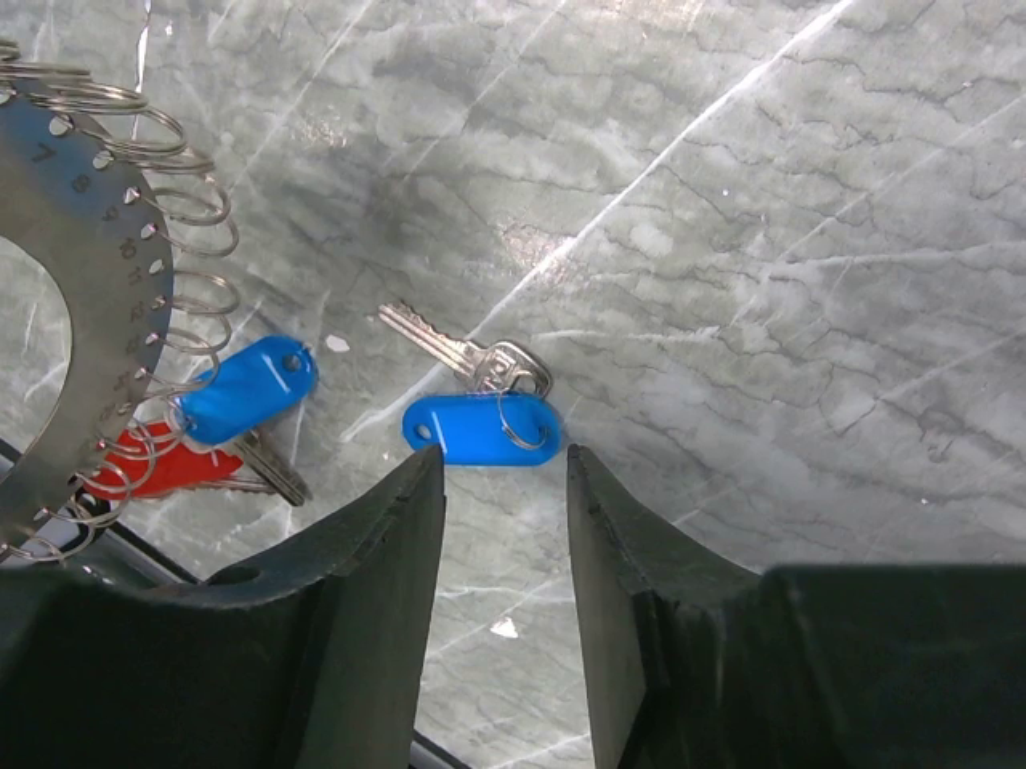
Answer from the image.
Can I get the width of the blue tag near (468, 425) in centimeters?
Best guess: 2.0 cm.

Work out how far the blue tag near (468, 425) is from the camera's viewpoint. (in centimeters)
The depth is 17.3 cm.

